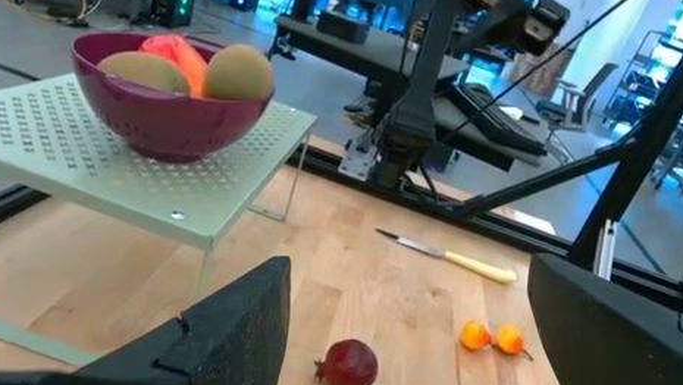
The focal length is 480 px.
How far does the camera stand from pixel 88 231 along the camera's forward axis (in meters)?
0.51

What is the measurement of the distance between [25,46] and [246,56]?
142.45 inches

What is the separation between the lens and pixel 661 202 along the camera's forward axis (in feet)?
13.49

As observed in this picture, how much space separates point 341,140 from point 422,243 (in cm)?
286.6

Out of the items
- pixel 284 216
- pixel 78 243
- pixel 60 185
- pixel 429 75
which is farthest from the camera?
pixel 429 75

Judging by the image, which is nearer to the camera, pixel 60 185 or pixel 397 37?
pixel 60 185

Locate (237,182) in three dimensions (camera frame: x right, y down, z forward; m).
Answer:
(-0.084, -0.008, 0.389)

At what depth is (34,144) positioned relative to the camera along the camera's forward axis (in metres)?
0.34

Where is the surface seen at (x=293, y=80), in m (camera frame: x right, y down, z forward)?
(-0.454, -1.069, 4.537)

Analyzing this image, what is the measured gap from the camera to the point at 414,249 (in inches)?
27.28

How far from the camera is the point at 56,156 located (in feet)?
1.11

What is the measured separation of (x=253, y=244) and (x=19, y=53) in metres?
3.31

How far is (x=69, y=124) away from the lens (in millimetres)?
384

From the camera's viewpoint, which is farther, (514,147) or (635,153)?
(514,147)

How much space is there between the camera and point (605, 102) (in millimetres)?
4451

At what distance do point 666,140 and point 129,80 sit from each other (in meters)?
0.73

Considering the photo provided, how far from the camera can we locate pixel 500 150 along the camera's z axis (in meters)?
1.12

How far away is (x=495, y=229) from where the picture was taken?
0.81 metres

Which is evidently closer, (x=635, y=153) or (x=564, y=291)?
(x=564, y=291)

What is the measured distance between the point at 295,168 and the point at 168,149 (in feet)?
1.51

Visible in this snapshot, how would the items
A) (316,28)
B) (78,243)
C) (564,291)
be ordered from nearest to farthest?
1. (564,291)
2. (78,243)
3. (316,28)

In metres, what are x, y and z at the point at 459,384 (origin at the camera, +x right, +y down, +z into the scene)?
(0.119, 0.194, 0.476)

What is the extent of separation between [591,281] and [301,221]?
0.59 meters
